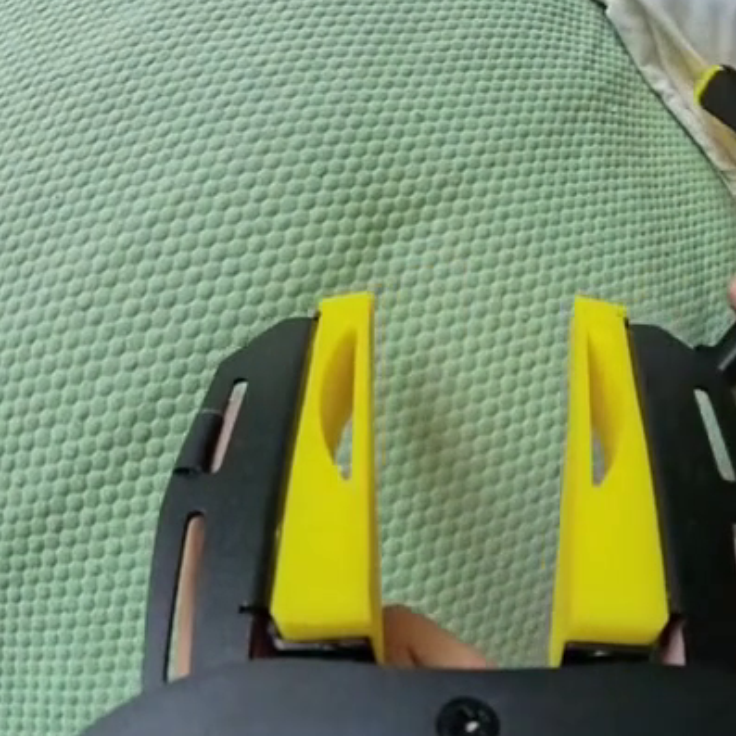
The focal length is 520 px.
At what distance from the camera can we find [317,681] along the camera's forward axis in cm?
5.4

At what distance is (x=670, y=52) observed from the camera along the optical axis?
24.7 centimetres

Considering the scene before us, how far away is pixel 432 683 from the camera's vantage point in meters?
0.052

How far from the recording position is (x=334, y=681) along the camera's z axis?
0.054 meters

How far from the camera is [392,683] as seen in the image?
0.175 feet

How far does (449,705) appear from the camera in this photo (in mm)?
51

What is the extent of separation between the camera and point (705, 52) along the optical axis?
0.244 metres

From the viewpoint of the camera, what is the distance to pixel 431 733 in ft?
0.159

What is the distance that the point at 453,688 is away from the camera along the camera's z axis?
0.052 m
